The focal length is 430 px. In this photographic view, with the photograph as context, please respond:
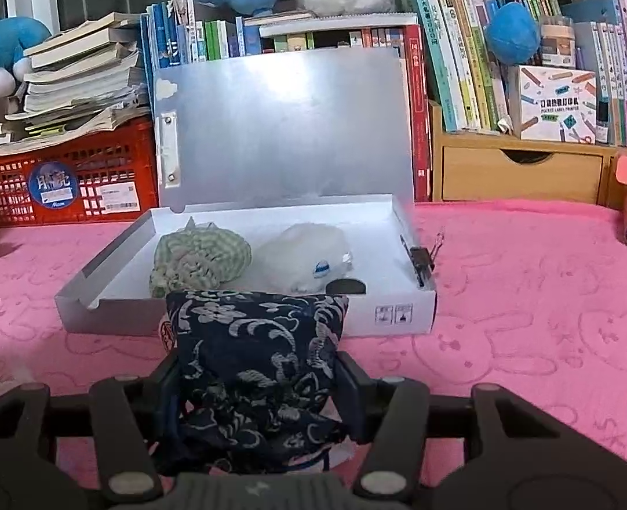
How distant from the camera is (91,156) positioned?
0.55m

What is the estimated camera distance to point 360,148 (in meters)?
0.52

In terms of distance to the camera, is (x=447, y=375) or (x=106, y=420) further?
(x=447, y=375)

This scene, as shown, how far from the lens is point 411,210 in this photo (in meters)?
0.52

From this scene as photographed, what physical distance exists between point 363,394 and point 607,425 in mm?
210

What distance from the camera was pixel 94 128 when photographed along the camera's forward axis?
44.2 centimetres

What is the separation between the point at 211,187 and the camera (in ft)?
1.70

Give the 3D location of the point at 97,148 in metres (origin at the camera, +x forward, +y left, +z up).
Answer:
(0.542, 0.301, 0.153)

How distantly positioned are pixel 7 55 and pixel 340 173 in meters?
0.55

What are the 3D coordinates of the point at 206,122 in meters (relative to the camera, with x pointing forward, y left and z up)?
(0.511, 0.132, 0.166)

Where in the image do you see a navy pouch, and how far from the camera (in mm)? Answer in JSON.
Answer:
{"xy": [258, 350], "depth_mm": 130}

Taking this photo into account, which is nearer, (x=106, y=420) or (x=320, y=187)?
(x=106, y=420)

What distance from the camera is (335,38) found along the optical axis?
1.689ft

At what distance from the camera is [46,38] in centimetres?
58.8

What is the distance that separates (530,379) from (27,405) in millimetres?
278

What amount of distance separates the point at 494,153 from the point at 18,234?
0.71 m

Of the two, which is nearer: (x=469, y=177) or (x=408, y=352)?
(x=408, y=352)

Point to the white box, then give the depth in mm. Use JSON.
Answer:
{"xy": [392, 315], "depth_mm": 297}

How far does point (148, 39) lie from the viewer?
0.49 metres
